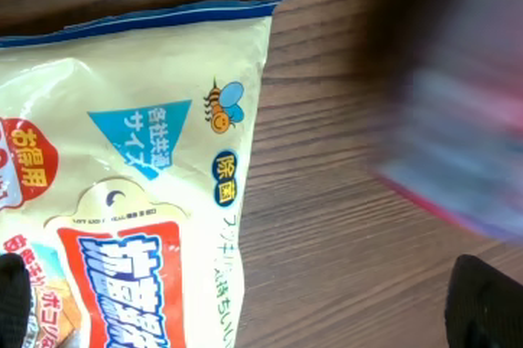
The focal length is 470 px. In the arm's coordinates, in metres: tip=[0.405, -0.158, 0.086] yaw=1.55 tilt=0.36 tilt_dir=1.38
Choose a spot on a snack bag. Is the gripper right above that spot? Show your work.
Snack bag: at (52, 145)
Where the gripper would land: (158, 130)
Gap right in the image ≈ -0.031 m
Gap up in the image ≈ -0.002 m
Image right, in the arm's axes = (cos(yaw), sin(yaw)) = (cos(1.55), sin(1.55)) = (0.021, 1.000)
Image up, in the arm's axes = (-sin(yaw), cos(yaw)) = (-1.000, 0.021)
Move = gap right × image right + gap up × image up = -0.031 × (0.021, 1.000) + (-0.002) × (-1.000, 0.021) = (0.001, -0.031) m
New position = tip + move = (0.405, -0.158) + (0.001, -0.031) = (0.406, -0.189) m
Distance to move = √(0.001² + (-0.031)²) = 0.031 m
Lined up (within 0.02 m)? 0.031 ≥ 0.02, so no
